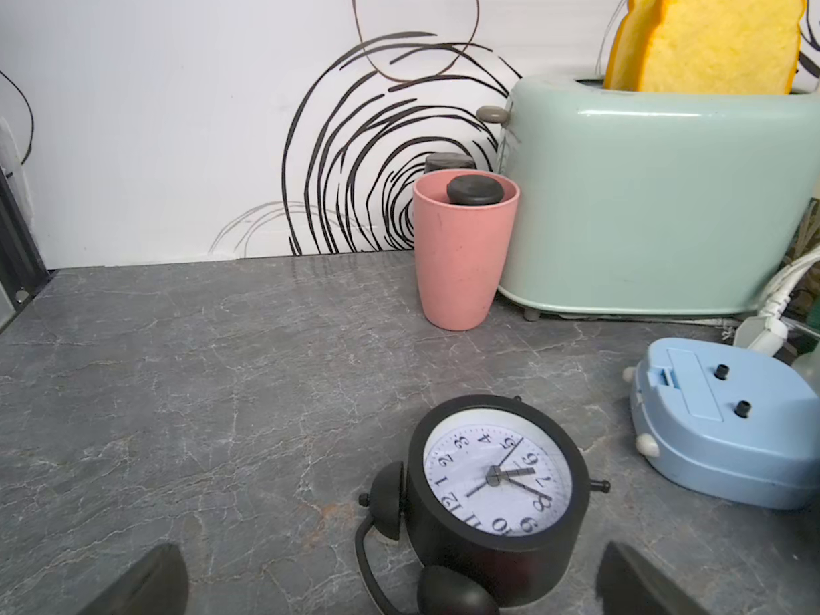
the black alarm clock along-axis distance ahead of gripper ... 9 cm.
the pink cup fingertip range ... 24 cm.
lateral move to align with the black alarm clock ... Right: 5 cm.
